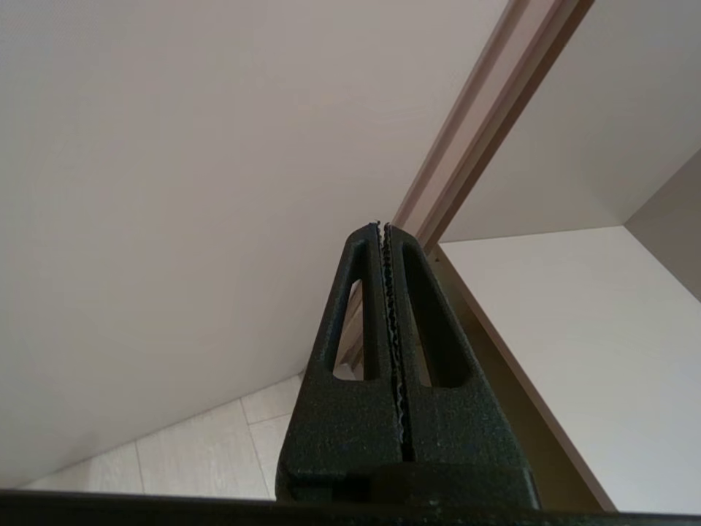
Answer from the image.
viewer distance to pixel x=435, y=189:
618 mm
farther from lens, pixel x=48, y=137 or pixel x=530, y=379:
Pixel x=530, y=379
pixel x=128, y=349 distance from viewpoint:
563 mm
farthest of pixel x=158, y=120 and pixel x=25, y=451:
Pixel x=25, y=451
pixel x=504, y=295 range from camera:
690 mm
